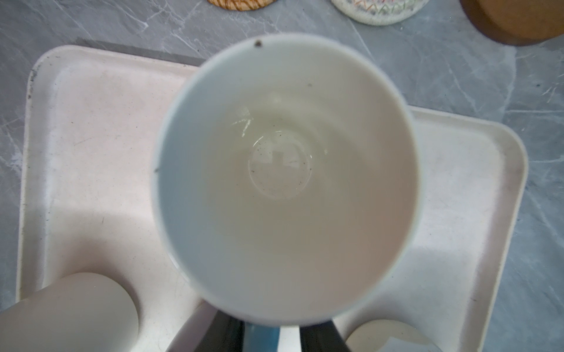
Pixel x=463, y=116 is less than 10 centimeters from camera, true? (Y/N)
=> N
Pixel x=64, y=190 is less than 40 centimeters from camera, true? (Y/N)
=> Y
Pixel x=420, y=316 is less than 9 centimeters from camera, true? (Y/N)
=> N
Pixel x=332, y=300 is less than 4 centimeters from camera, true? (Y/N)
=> N
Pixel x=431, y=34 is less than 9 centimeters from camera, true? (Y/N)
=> N
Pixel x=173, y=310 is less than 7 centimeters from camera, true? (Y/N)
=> N
